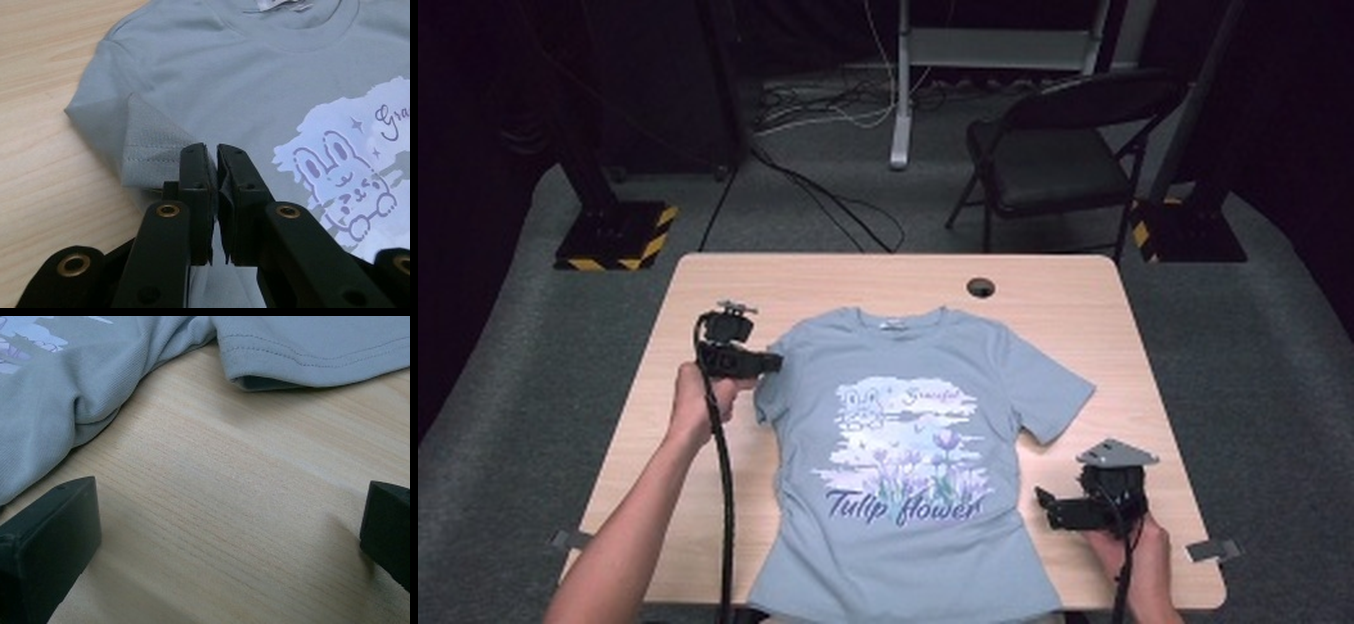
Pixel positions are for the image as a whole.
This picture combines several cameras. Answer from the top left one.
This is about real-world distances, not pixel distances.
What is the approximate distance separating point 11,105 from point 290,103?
0.194m

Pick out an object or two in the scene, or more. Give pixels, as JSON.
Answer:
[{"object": "sleeve", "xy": [155, 150]}]

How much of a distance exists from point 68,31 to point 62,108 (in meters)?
0.062

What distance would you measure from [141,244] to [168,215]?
0.013 m

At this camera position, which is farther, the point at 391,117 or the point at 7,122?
the point at 391,117

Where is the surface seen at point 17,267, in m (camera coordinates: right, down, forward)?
(-0.097, 0.059, 0.137)

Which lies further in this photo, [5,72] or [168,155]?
[5,72]

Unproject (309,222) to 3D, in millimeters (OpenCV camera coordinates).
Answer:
(26, 17, 70)

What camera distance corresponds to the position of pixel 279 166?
198 mm

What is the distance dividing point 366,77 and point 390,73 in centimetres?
2.8

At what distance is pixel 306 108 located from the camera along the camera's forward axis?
223 millimetres

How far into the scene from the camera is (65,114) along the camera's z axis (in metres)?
0.171

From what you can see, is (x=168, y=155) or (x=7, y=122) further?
(x=7, y=122)

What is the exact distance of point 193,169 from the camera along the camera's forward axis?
93 mm

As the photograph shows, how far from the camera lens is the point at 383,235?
0.655ft

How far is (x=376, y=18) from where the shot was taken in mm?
285

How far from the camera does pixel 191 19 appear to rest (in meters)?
0.222

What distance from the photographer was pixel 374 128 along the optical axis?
0.232 meters
